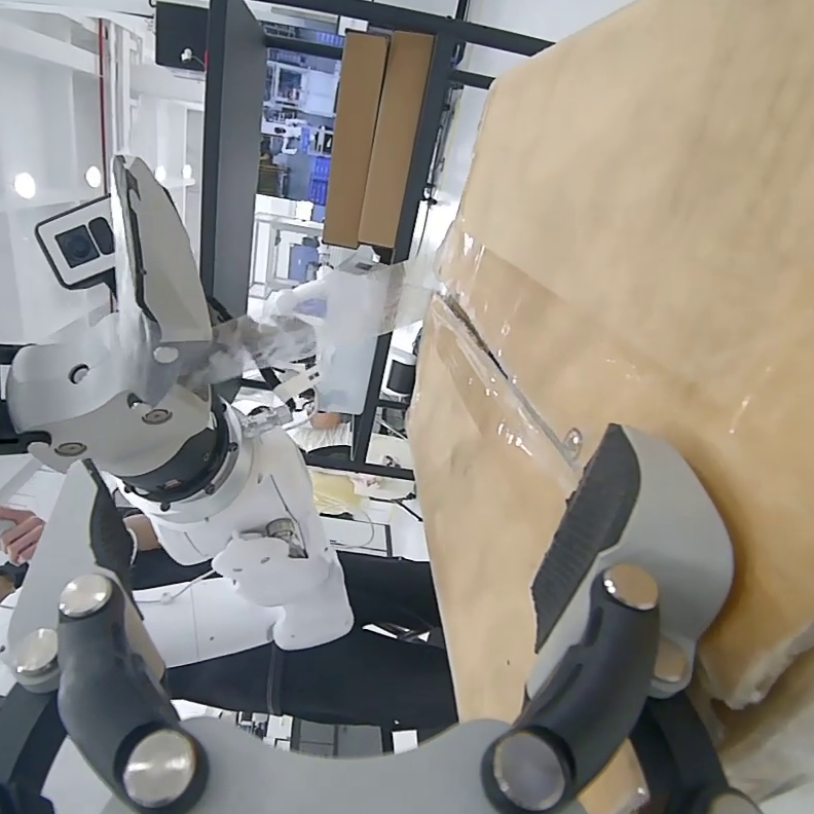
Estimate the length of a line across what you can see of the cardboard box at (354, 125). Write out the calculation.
Physical span ≈ 30.4 cm
Edges: (338, 244), (368, 33)
Span in the image = √((368 − 338)² + (244 − 33)²) = 213 px
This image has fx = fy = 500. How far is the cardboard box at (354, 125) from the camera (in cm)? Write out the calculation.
Distance = focal length × physical span / span in the image = 500 × 30.4 / 213 = 71.4 cm
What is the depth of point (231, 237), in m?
0.889
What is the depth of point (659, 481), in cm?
8.3
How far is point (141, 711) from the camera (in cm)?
6.4
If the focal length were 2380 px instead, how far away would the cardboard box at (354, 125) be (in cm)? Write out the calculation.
Distance = focal length × physical span / span in the image = 2380 × 30.4 / 213 = 339.7 cm
